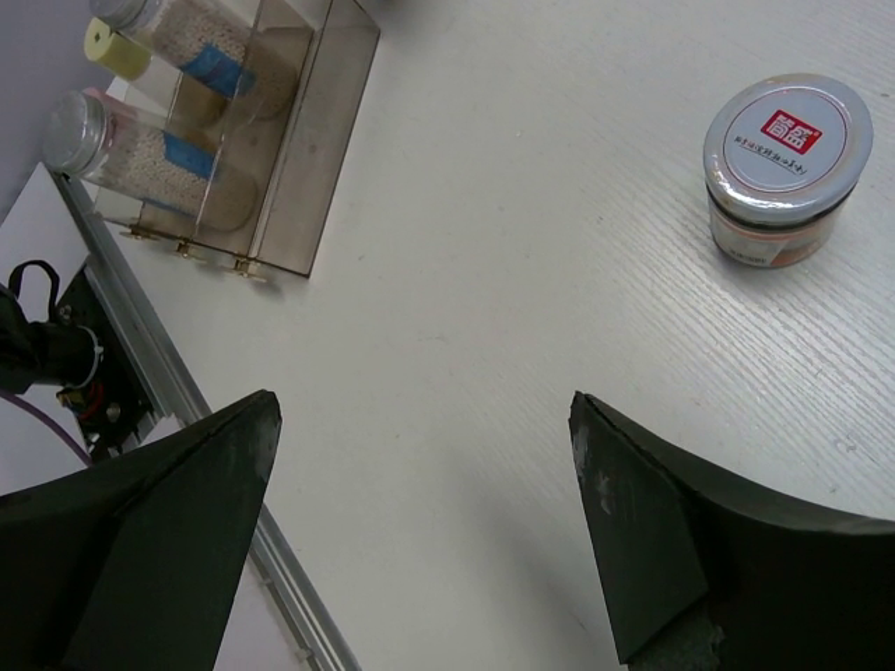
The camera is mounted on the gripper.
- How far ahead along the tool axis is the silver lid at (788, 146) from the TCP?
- about 12.4 centimeters
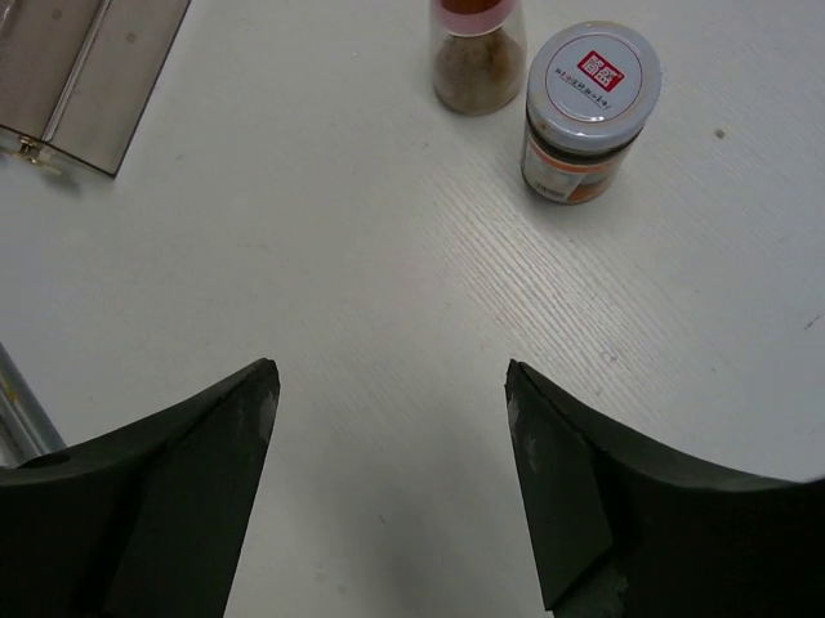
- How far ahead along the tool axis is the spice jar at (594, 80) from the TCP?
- about 15.5 centimeters
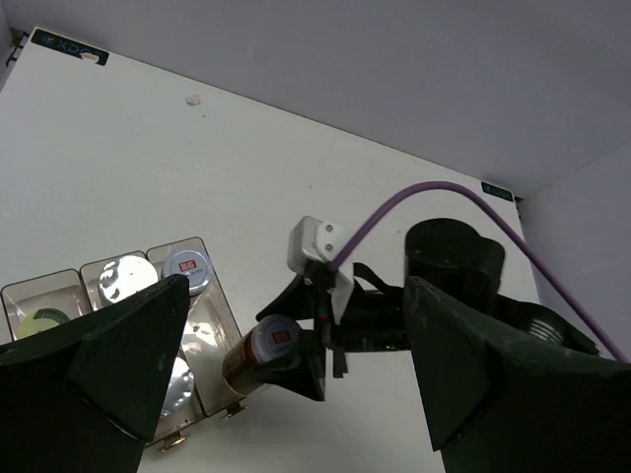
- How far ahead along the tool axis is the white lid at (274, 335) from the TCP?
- about 9.0 centimeters
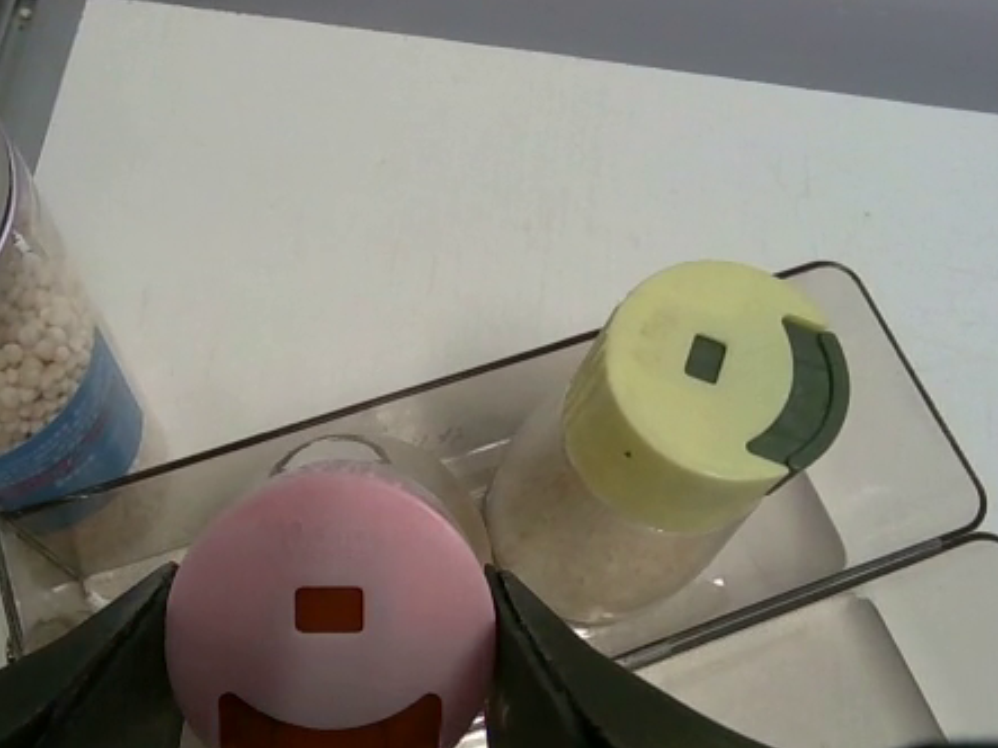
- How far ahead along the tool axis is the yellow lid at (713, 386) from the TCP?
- about 3.7 centimeters
